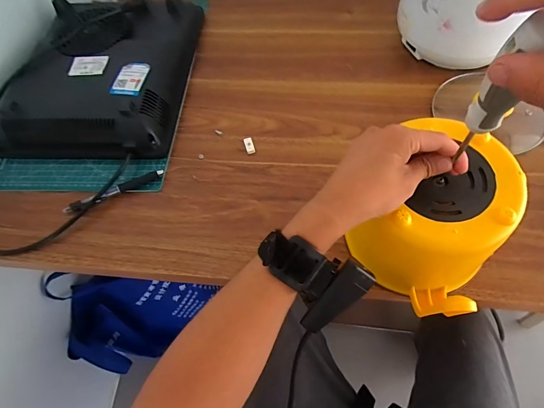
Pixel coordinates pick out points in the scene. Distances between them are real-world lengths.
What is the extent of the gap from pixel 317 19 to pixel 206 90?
260 mm

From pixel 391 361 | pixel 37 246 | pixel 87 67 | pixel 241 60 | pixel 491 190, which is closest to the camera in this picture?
pixel 491 190

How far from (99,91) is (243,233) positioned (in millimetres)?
307

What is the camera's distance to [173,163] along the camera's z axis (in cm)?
52.4

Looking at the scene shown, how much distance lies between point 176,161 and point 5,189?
25.2 cm

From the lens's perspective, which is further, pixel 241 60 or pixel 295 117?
pixel 241 60

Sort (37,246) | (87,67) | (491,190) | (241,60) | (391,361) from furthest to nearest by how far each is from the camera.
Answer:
(391,361) > (241,60) > (87,67) > (37,246) > (491,190)

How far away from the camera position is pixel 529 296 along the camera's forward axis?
0.370m

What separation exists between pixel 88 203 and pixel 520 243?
0.564 m

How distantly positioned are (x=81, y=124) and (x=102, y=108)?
0.039 metres

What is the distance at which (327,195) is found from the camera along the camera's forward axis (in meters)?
0.277

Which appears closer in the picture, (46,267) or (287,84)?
(46,267)

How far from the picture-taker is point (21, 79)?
589 millimetres

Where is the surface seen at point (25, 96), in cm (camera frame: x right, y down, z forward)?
(-36.9, -16.0, 55.8)

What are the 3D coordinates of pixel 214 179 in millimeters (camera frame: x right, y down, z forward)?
(-81, -34, 508)

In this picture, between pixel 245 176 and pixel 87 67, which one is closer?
pixel 245 176

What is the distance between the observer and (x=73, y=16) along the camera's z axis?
651 millimetres

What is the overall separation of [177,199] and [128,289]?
510 millimetres

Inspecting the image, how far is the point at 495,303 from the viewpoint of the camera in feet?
1.234

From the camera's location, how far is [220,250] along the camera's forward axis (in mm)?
449

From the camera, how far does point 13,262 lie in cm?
48.4

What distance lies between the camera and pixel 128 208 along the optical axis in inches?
19.63

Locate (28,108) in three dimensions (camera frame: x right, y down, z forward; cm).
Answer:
(-35.4, -13.8, 54.0)
